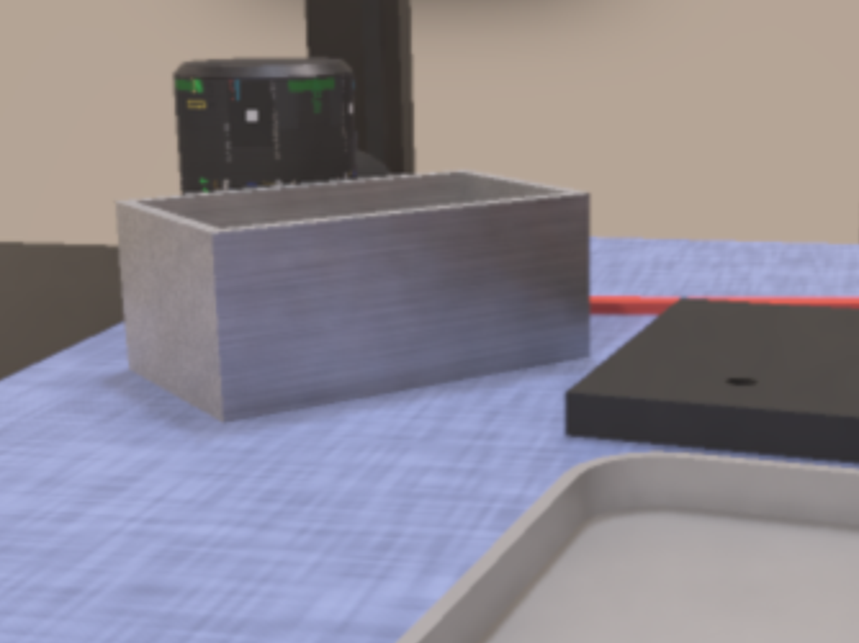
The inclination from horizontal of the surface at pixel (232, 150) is 90 deg.
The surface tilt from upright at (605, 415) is 0 deg.
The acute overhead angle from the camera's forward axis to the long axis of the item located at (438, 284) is 59 deg.
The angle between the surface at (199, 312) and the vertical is 0 deg.
